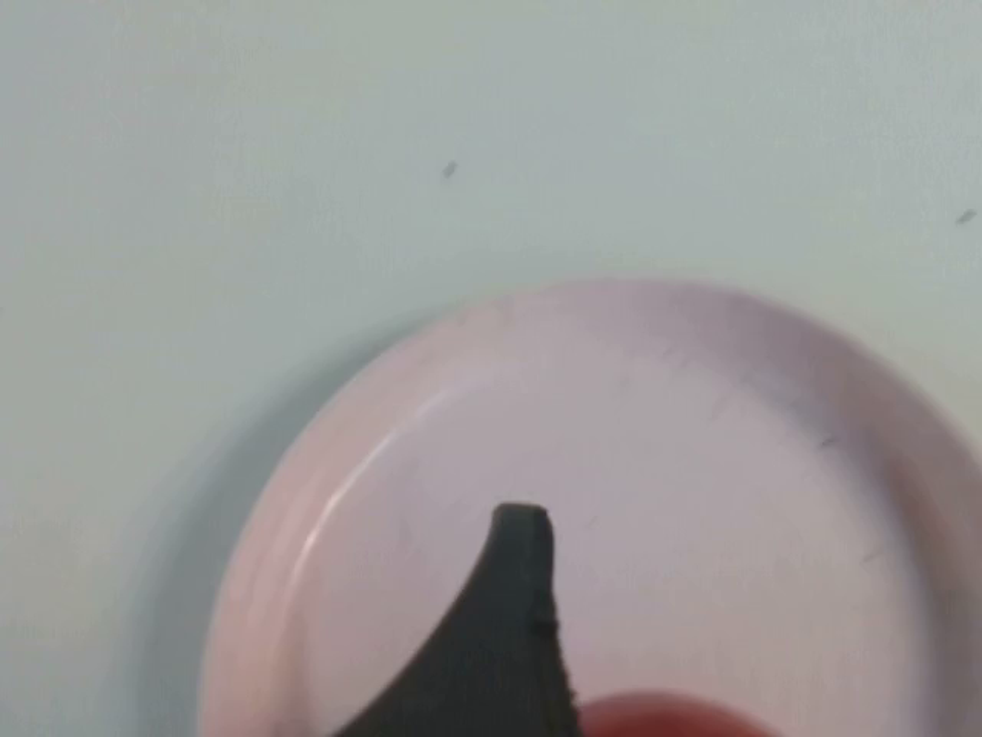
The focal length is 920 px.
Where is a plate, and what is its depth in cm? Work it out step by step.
Location: (691, 462)
Opposite edges: (589, 281), (589, 700)
Size in the image = 700 − 281 = 419 px
Actual size ≈ 11.2 cm
Depth = focal length × actual size / size in the image = 920 × 11.2 / 419 = 24.6 cm
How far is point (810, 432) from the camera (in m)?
0.25
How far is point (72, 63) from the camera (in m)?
0.34
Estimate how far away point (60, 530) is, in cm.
25.5
